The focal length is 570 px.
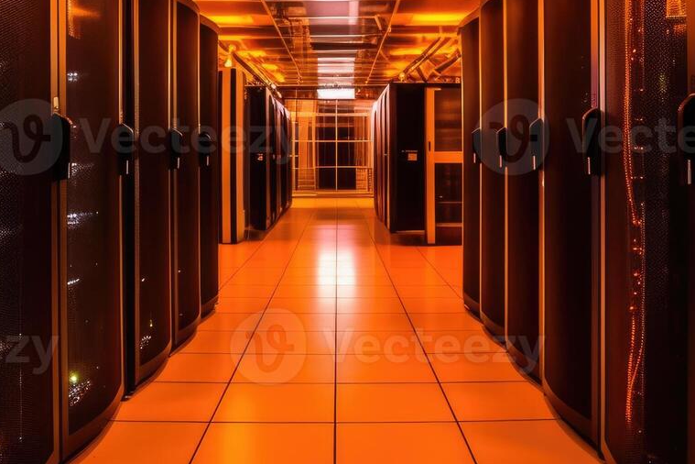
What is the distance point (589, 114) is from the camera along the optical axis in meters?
1.97

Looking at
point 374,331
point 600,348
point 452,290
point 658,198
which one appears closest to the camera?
point 658,198

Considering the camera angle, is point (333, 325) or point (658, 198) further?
point (333, 325)

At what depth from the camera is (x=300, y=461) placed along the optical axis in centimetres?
219

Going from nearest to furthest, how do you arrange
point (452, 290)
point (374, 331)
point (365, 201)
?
point (374, 331) → point (452, 290) → point (365, 201)

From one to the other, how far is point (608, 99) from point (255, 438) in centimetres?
184

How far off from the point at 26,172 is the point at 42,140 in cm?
13

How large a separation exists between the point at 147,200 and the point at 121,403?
0.96 metres

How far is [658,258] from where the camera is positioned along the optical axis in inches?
67.2

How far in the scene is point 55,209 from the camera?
76.3 inches

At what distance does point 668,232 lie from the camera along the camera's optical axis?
5.42 ft

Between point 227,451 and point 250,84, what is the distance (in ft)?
23.8

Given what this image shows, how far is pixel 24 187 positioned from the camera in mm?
1780

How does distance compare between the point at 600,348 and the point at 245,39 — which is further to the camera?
the point at 245,39

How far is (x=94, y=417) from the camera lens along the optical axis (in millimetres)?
2348

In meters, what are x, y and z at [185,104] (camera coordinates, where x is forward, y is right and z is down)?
(3.38, -0.99, -0.79)

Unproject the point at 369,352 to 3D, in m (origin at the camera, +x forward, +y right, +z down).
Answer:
(3.40, 0.12, 0.68)

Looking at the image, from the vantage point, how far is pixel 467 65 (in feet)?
13.2

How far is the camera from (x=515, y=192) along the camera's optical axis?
298cm

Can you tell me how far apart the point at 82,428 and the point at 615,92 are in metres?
2.29

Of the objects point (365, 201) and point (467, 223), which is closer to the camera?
point (467, 223)

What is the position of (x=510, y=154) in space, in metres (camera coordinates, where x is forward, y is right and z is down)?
(3.03, 0.86, -0.42)

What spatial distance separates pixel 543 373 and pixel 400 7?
568cm
